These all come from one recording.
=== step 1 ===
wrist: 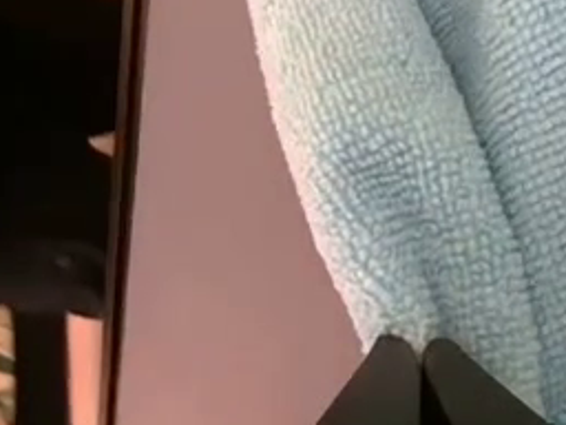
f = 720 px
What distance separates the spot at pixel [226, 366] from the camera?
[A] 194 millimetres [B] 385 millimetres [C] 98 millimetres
[A] 194 millimetres
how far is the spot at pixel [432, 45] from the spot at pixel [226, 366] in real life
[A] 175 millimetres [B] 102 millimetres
[B] 102 millimetres
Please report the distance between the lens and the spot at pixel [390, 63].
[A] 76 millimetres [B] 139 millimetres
[B] 139 millimetres
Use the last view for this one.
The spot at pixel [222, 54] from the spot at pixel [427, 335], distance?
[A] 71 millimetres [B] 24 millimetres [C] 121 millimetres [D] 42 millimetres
[C] 121 millimetres
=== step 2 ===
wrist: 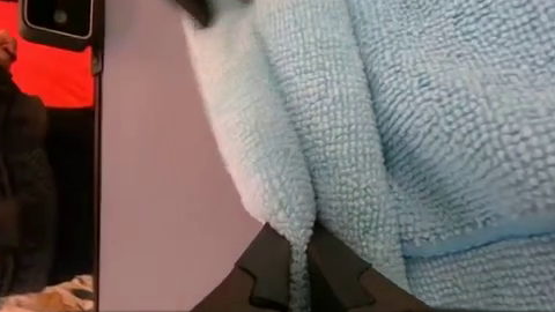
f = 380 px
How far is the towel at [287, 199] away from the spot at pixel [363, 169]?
22 millimetres
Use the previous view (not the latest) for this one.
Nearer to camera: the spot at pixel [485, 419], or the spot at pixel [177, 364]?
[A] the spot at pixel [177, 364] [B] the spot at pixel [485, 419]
[B] the spot at pixel [485, 419]
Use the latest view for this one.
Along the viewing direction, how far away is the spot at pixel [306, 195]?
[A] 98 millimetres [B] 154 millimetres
[A] 98 millimetres
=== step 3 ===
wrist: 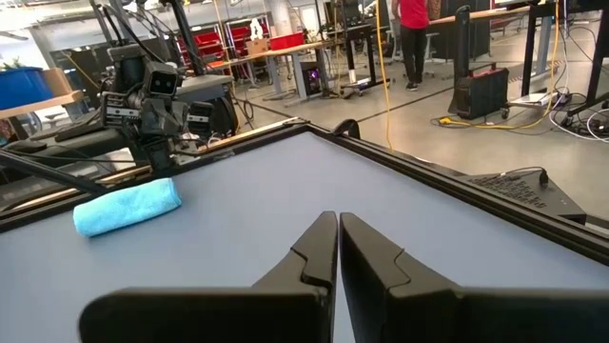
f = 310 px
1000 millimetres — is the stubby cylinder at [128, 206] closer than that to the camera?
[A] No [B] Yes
[B] Yes
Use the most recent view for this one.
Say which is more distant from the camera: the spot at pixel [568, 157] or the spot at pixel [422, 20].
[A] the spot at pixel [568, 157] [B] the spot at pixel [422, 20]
[B] the spot at pixel [422, 20]
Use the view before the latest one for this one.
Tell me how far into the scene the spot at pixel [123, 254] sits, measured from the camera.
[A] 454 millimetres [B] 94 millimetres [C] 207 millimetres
[C] 207 millimetres
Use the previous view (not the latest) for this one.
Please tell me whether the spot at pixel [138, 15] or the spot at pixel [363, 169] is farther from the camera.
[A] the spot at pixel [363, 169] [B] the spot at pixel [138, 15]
[B] the spot at pixel [138, 15]
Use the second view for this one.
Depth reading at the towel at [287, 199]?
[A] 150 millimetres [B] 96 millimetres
[B] 96 millimetres
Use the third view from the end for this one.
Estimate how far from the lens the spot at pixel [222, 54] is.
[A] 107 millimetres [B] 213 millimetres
[B] 213 millimetres
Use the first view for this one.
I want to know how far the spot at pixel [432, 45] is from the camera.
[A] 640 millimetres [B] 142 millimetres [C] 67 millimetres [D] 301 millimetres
[B] 142 millimetres
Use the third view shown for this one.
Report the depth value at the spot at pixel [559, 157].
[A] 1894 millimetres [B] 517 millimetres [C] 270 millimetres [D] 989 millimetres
[A] 1894 millimetres
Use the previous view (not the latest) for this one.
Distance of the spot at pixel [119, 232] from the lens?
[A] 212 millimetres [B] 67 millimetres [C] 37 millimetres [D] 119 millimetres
[A] 212 millimetres
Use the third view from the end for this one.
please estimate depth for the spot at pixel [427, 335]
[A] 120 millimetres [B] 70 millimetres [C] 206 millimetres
[A] 120 millimetres
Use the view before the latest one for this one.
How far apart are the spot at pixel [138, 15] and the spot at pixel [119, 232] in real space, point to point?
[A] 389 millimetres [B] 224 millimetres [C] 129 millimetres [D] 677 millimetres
[C] 129 millimetres
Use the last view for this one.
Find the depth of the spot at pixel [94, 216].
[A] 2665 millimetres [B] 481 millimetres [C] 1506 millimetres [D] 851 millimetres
[B] 481 millimetres
